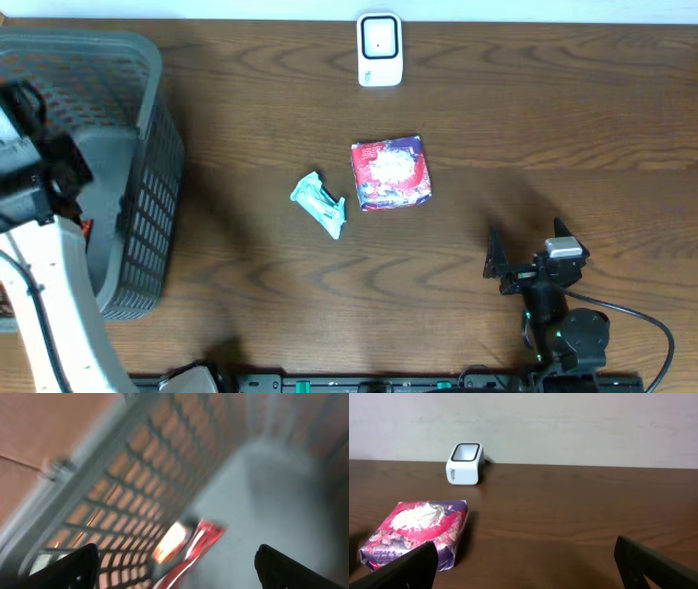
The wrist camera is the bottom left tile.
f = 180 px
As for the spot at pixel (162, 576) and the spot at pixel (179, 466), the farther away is the spot at pixel (162, 576).
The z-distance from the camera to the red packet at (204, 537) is thirty-two centimetres.
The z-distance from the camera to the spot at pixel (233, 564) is thirty centimetres.
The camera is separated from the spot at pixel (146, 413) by seventeen centimetres.
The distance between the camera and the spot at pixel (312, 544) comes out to twenty-seven centimetres.
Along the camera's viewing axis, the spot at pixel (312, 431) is twenty-five centimetres out.
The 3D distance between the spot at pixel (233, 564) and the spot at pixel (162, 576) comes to thirteen centimetres.
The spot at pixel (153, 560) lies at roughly thirty-six centimetres from the camera.
